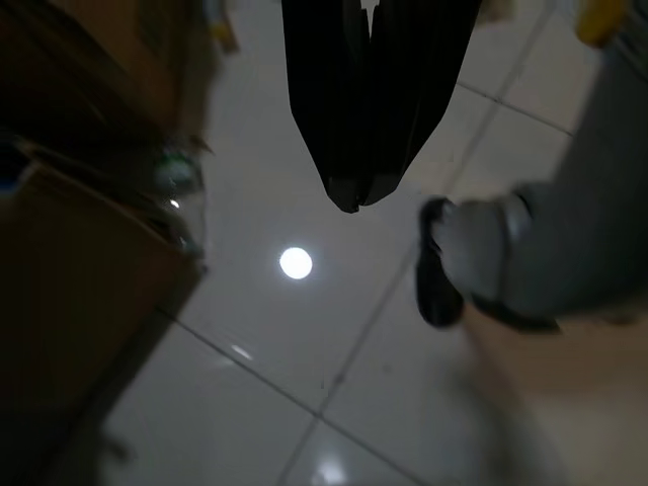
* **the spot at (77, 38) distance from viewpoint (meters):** 0.430
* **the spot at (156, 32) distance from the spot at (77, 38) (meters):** 0.179
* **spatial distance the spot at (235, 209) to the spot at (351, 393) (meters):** 0.333
